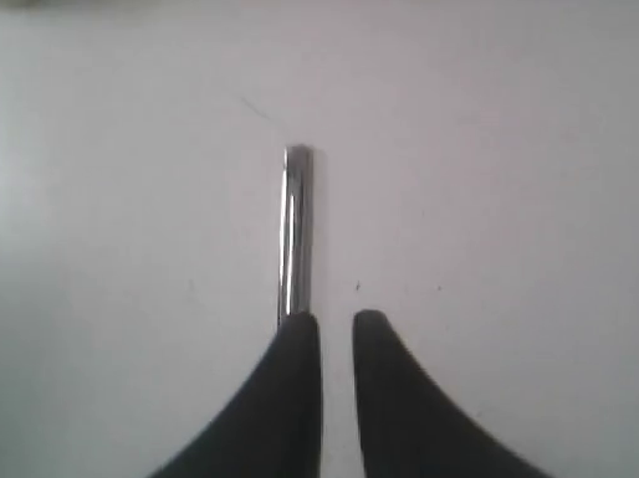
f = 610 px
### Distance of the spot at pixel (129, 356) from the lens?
Estimated at 29.5 cm.

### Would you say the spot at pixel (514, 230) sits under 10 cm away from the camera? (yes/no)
no

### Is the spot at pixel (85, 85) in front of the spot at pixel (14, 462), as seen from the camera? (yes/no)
no

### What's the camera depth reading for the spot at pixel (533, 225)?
It's 24.2 cm away.

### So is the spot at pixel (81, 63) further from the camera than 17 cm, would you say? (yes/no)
yes

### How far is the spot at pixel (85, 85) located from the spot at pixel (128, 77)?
About 3.1 cm apart.

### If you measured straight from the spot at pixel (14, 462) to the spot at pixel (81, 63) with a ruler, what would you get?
About 22.3 cm, straight-line.

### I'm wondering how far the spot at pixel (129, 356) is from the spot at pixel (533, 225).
About 19.3 cm.

